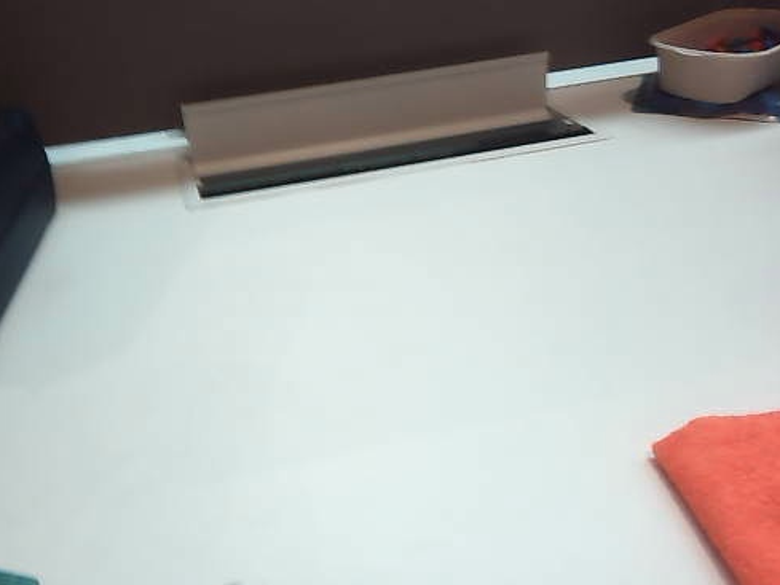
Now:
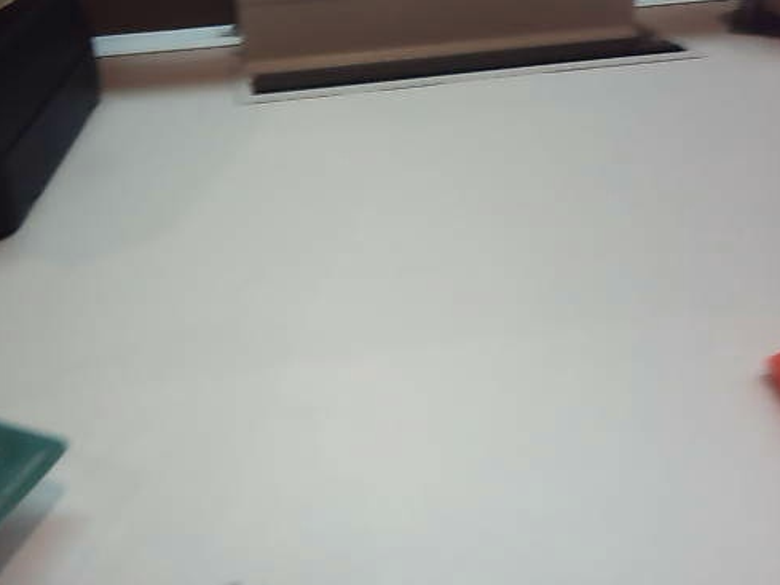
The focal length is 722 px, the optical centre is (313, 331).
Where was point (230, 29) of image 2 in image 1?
[177, 133]
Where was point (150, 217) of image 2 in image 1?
[108, 334]
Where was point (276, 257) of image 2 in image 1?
[226, 368]
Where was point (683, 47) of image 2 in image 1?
[590, 129]
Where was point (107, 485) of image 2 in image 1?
out of view
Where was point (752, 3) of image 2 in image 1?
[651, 80]
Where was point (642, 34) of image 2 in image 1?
[554, 116]
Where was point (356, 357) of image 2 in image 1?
[301, 467]
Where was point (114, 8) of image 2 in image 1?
[65, 120]
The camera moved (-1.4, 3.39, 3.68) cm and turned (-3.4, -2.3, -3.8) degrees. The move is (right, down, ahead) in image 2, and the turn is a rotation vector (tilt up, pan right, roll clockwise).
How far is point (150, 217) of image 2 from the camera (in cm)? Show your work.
Same point in image 1: (108, 334)
Lens distortion: small
With the camera's turn undone = (108, 334) rotated by (3.4, 2.3, 3.8) degrees = (140, 279)
Shift in y = 279 - 217 = 62 px
Pixels from centre = 279 - 331 = -52 px
Depth = (focal length * move down - pixels from centre * move ahead) / shift = (722 * 3.39 - (-52) * 3.68) / 62 = (2447.58 - (-191.36)) / 62 = 2638.94 / 62 = 42.6 cm
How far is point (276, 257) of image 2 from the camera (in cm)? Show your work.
Same point in image 1: (226, 368)
Lens distortion: small
With the camera's turn undone = (226, 368) rotated by (3.4, 2.3, 3.8) degrees = (255, 320)
Shift in y = 320 - 257 = 63 px
Pixels from centre = 320 - 331 = -11 px
Depth = (focal length * move down - pixels from centre * move ahead) / shift = (722 * 3.39 - (-11) * 3.68) / 63 = (2447.58 - (-40.48)) / 63 = 2488.06 / 63 = 39.5 cm
